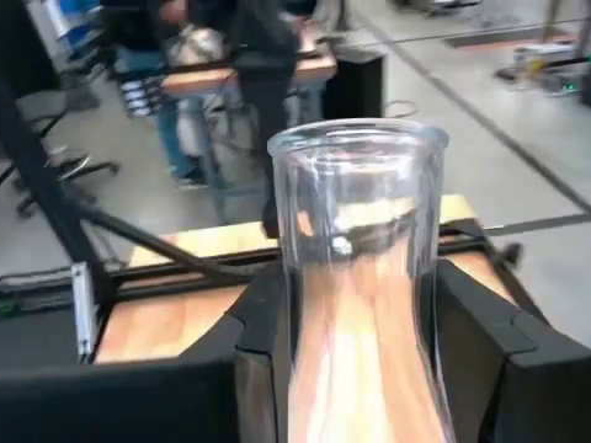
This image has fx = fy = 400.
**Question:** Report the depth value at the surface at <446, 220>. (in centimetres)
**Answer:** 82.8 cm

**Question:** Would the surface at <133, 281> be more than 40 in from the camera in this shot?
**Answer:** nope

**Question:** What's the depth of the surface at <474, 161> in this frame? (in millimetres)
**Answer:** 2546 mm

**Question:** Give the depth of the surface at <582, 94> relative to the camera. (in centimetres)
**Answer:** 301.5 cm

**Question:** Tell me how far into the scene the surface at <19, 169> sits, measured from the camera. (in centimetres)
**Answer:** 57.2 cm

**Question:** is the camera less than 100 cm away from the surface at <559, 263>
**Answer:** nope

